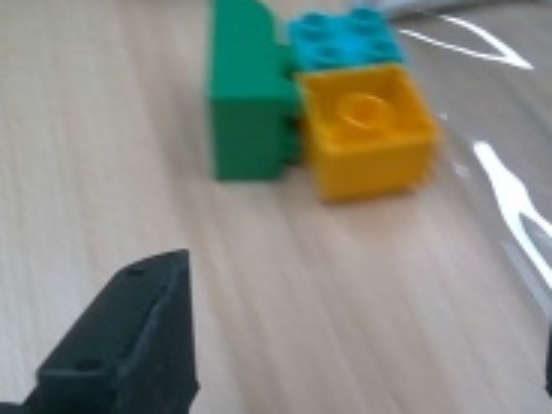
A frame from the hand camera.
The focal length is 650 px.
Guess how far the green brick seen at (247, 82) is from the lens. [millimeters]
168 mm
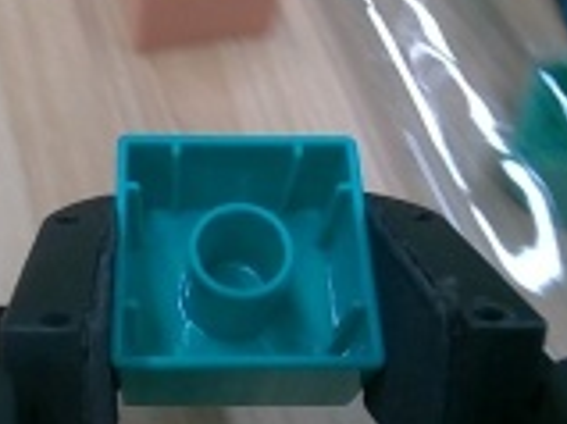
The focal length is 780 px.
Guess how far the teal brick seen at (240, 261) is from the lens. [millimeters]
103 mm
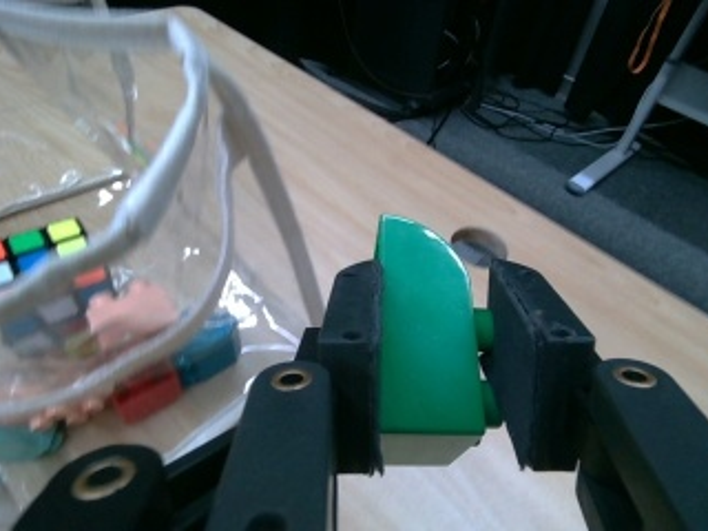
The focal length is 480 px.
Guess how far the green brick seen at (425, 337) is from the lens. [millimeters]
91 mm
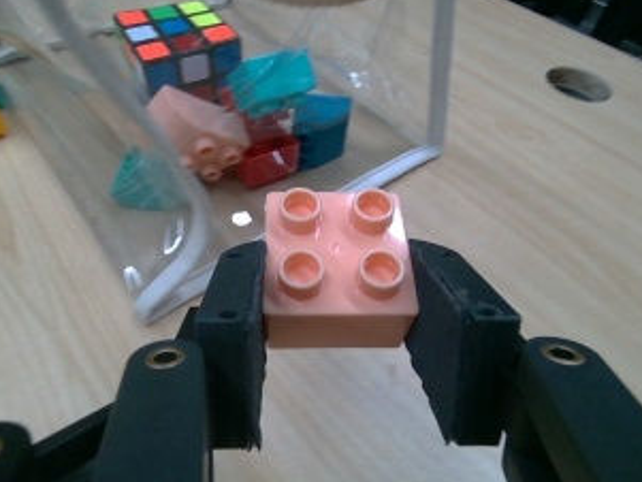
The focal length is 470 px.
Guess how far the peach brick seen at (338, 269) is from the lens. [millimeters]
100 mm
